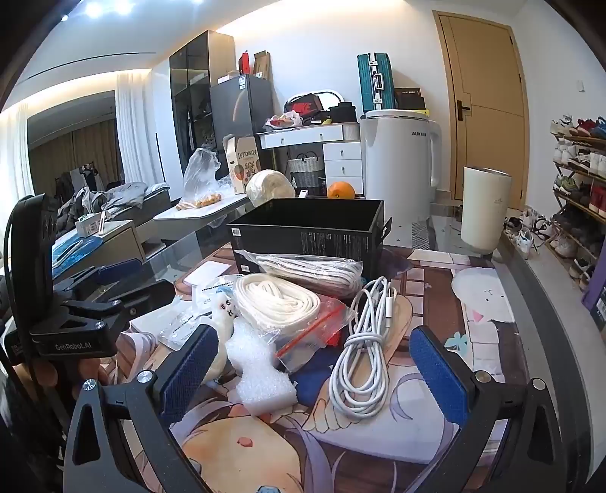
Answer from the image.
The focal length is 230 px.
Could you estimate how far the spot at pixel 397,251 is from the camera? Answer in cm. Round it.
33 cm
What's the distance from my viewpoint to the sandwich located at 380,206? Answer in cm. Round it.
not in the image
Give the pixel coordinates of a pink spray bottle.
no pink spray bottle visible
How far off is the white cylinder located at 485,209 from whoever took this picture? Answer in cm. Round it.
26 cm
